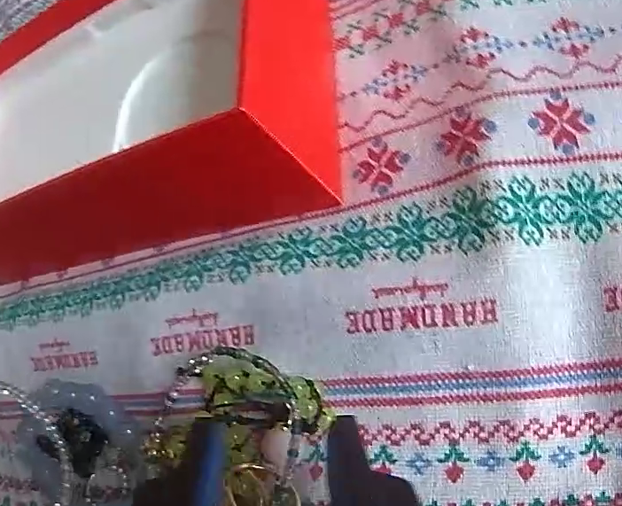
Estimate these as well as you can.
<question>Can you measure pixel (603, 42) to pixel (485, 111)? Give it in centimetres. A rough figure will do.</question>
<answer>5</answer>
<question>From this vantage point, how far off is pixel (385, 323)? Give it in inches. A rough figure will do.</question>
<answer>6</answer>
